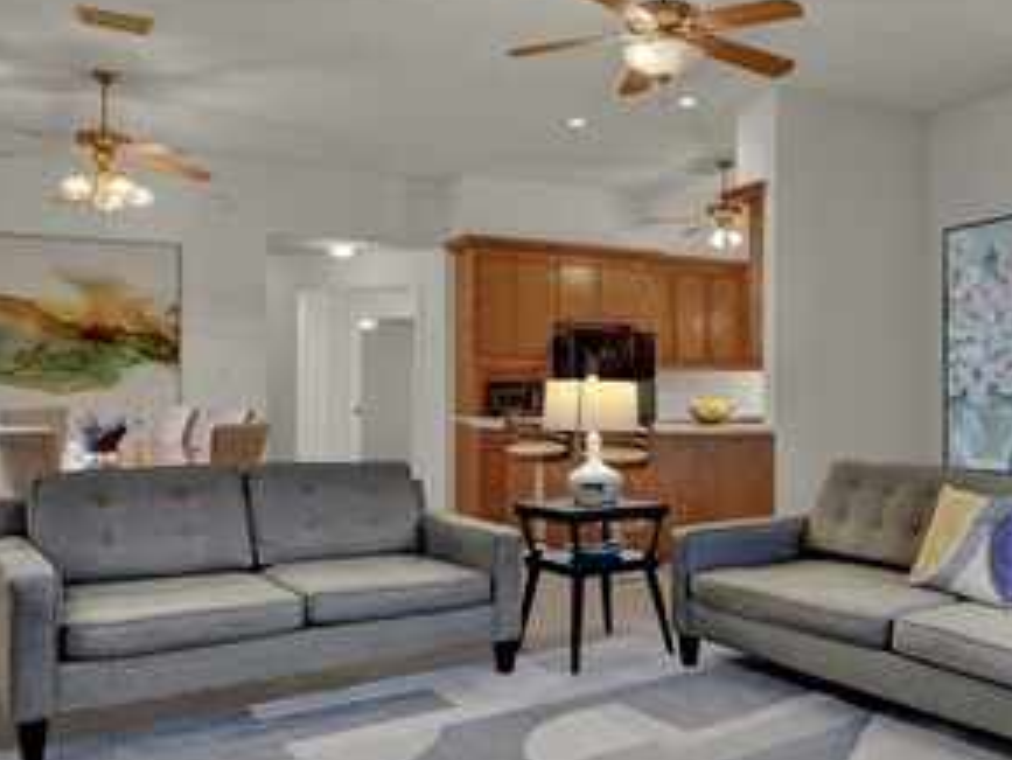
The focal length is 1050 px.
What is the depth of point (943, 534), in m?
3.701
